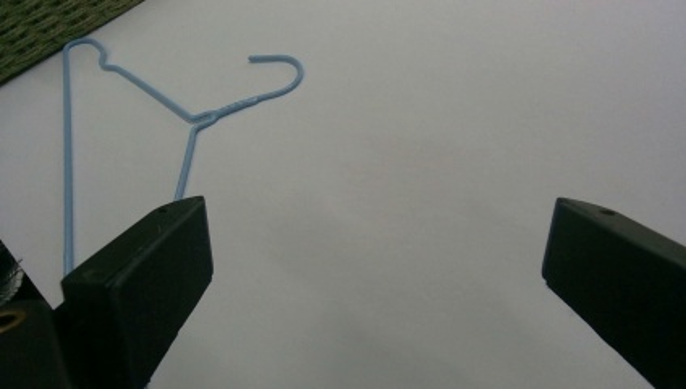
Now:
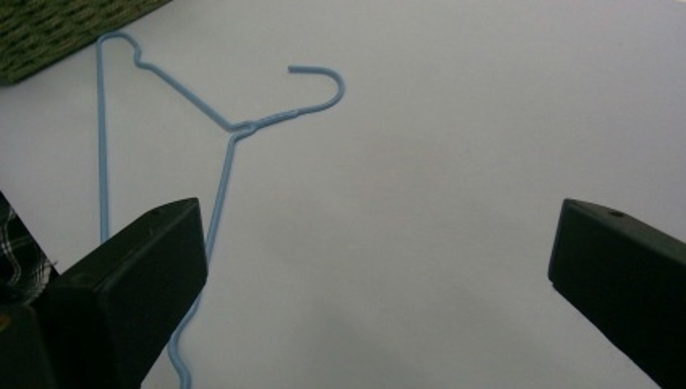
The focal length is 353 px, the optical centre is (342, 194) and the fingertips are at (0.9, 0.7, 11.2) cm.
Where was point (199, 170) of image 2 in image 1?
[162, 163]
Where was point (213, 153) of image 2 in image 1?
[175, 145]
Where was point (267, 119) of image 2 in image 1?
[227, 107]
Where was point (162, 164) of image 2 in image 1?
[126, 160]
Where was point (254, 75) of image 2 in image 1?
[215, 67]
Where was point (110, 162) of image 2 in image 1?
[76, 162]
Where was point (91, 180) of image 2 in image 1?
[56, 181]
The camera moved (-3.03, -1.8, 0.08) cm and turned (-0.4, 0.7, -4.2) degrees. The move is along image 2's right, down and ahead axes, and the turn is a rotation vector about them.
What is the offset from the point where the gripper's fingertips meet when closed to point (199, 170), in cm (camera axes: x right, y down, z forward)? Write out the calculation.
Match in image 1: (162, 163)
Lens distortion: small
Corrected for the turn = (162, 163) rotated by (0.4, -0.7, 4.2) degrees = (159, 147)
Shift in x = 159 - 199 = -40 px
Pixels from centre = 159 - 342 = -183 px
Depth = (focal length * move right - pixels from centre * move ahead) / shift = (353 * (-3.03) - (-183) * 0.08) / (-40) = (-1069.59 - (-14.64)) / (-40) = -1054.95 / (-40) = 26.4 cm
Right of the camera = (x - centre x) * depth / focal length = (199 - 342) * 26.4 / 353 = -10.7 cm
Down from the camera = (y - centre y) * depth / focal length = (170 - 194) * 26.4 / 353 = -1.8 cm
From the fingertips = (right, down, depth) - fingertips = (-10.7, -1.8, 26.4) - (0.9, 0.7, 11.2) = (-11.6, -2.5, 15.2) cm
Between the fingers? no
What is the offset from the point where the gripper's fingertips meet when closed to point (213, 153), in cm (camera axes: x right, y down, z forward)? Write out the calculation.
Match in image 1: (175, 145)
Lens distortion: small
Corrected for the turn = (175, 145) rotated by (0.4, -0.7, 4.2) degrees = (174, 130)
Shift in x = 174 - 213 = -39 px
Pixels from centre = 174 - 342 = -168 px
Depth = (focal length * move right - pixels from centre * move ahead) / shift = (353 * (-3.03) - (-168) * 0.08) / (-39) = (-1069.59 - (-13.44)) / (-39) = -1056.15 / (-39) = 27.1 cm
Right of the camera = (x - centre x) * depth / focal length = (213 - 342) * 27.1 / 353 = -9.9 cm
Down from the camera = (y - centre y) * depth / focal length = (153 - 194) * 27.1 / 353 = -3.1 cm
From the fingertips = (right, down, depth) - fingertips = (-9.9, -3.1, 27.1) - (0.9, 0.7, 11.2) = (-10.8, -3.8, 15.9) cm
Between the fingers? no
